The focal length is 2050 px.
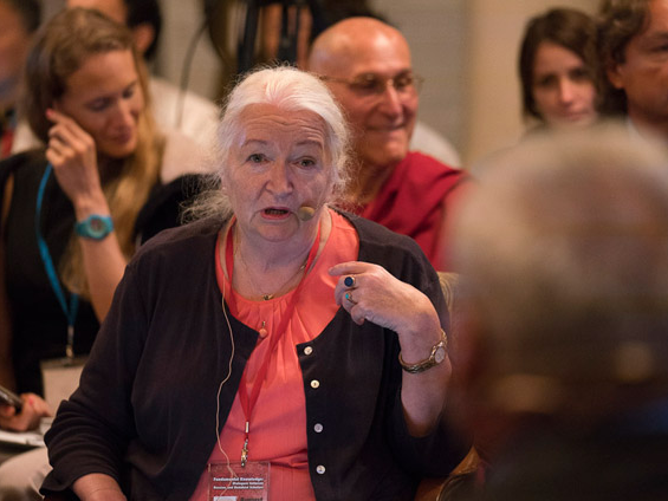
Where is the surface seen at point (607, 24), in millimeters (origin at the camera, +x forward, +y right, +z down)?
(6250, 832, -690)

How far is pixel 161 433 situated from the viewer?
423cm

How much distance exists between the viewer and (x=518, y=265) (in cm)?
162

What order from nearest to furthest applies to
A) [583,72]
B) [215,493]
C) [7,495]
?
[215,493]
[7,495]
[583,72]

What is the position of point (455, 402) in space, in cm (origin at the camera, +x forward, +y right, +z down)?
(385, 23, 29)

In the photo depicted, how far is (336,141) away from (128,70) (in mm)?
1924

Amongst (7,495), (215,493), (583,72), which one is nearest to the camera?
(215,493)

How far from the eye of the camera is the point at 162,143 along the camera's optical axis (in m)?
6.35

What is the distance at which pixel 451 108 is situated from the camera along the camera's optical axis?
10643 mm

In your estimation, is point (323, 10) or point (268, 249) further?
point (323, 10)

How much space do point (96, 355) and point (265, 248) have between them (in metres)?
0.43

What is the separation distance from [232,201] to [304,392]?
521 mm

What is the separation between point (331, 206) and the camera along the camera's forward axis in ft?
15.5

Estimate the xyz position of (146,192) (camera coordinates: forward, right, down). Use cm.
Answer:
(607, -56, -17)

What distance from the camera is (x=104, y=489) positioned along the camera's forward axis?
163 inches

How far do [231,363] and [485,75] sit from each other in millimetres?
6519

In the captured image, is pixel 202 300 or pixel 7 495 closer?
pixel 202 300

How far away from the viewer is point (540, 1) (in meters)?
10.2

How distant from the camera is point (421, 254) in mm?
4391

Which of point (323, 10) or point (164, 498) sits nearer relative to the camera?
point (164, 498)

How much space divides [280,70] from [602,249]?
9.70ft

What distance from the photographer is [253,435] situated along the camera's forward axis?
415 centimetres

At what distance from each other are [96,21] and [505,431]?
463 centimetres
